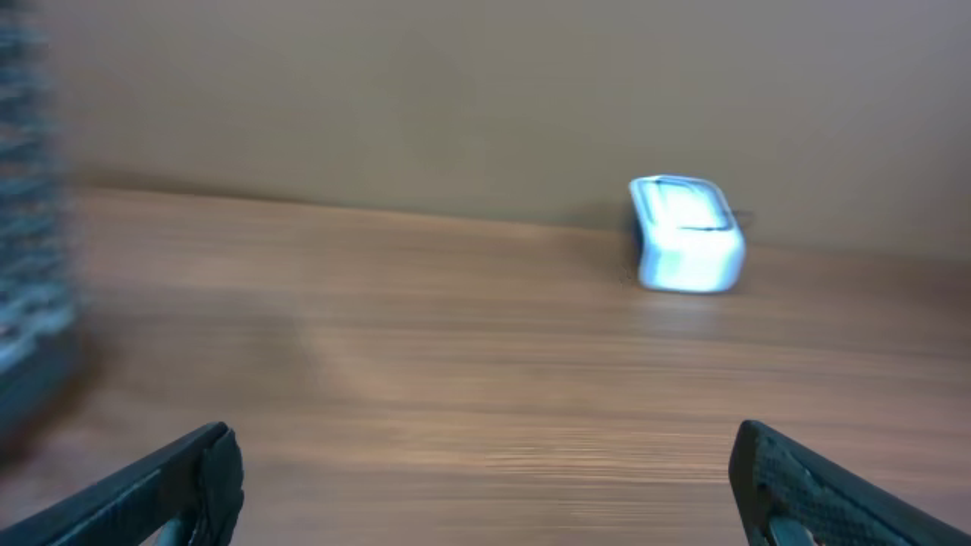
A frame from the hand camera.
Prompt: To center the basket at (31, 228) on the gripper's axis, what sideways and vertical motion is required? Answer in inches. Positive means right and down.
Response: -10, 1

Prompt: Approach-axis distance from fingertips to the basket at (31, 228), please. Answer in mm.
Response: 180

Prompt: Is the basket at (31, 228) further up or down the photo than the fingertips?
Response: up

